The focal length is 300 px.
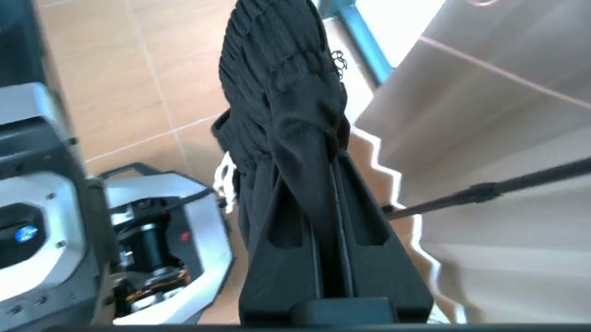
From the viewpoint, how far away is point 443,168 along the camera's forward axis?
94.6 centimetres

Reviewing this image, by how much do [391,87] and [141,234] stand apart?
38.60 inches

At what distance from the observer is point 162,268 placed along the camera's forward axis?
975 mm

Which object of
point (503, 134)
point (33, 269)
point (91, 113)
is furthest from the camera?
point (91, 113)

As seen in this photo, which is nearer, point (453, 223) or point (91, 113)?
point (453, 223)

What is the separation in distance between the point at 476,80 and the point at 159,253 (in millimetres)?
1042

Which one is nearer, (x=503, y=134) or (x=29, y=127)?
(x=29, y=127)

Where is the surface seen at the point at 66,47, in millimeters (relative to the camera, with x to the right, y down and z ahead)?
(-1005, -533, 1303)

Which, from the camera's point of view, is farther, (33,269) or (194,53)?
(194,53)

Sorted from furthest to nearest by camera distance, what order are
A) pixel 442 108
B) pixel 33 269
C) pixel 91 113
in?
pixel 91 113 → pixel 442 108 → pixel 33 269

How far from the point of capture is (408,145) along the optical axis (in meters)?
1.088

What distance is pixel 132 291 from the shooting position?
0.940 meters

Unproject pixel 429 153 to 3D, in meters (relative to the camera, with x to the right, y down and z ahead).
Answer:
(0.459, -0.046, 0.996)

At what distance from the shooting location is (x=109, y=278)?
1.287 ft

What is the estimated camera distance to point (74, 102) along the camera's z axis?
1.246 m

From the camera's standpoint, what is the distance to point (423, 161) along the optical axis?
1.047 metres

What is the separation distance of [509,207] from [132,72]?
148.2cm

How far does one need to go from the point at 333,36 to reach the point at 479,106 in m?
0.941

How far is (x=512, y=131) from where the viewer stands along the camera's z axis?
2.153 feet

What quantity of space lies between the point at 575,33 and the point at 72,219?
2.581ft

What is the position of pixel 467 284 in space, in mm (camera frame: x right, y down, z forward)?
(615, 413, 1038)

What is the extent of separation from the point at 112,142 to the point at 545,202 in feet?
4.726

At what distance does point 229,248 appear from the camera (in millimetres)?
970
